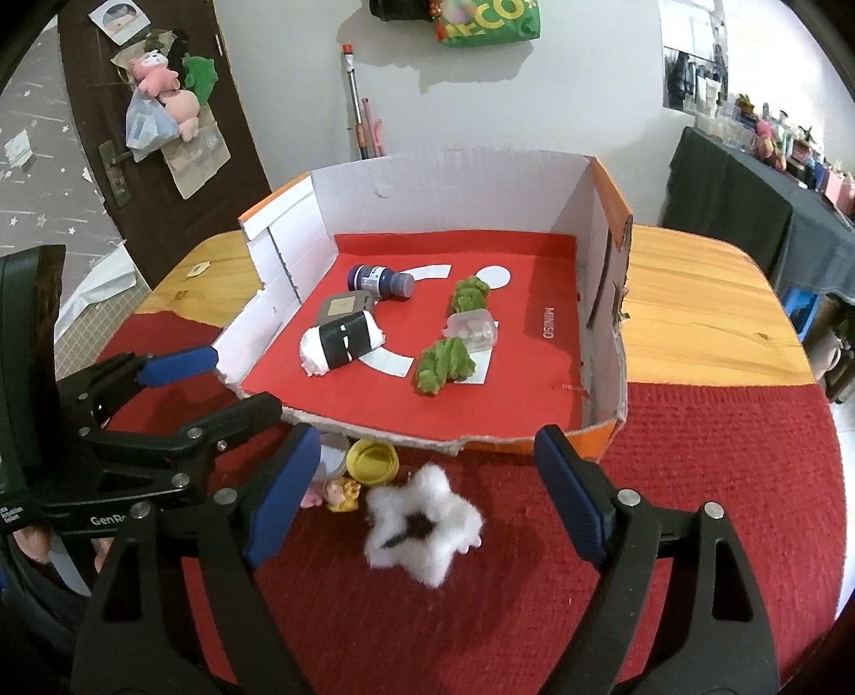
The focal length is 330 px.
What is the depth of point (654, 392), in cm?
18.7
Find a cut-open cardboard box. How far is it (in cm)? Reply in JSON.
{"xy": [298, 230], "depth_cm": 30.1}
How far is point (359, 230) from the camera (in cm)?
33.9
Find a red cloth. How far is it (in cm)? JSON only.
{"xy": [455, 621], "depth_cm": 12.1}
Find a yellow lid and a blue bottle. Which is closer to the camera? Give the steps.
Yellow lid: at (372, 462), depth: about 19.2 cm
Blue bottle: at (381, 280), depth: about 28.2 cm
Compare the depths: 19.2 < 28.2
Answer: yellow lid
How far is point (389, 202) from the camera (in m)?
0.308
